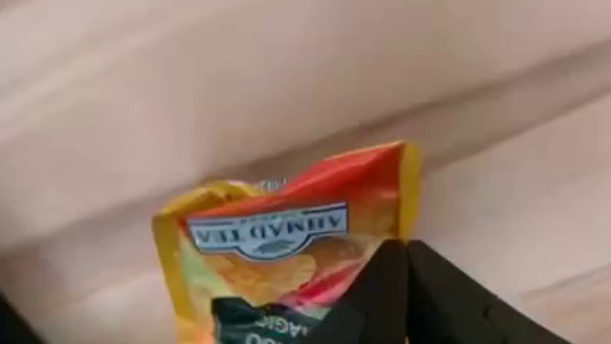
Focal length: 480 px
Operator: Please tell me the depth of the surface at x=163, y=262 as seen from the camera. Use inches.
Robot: Roughly 4.7 inches from the viewpoint.
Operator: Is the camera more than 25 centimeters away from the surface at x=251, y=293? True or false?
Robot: false
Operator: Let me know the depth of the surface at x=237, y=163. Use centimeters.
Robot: I'd estimate 11.6 centimeters.
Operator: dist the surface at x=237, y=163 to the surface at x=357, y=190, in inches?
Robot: About 1.2 inches apart.
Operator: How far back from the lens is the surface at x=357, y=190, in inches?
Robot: I'd estimate 4.1 inches.
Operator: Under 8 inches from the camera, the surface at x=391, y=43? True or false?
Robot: true
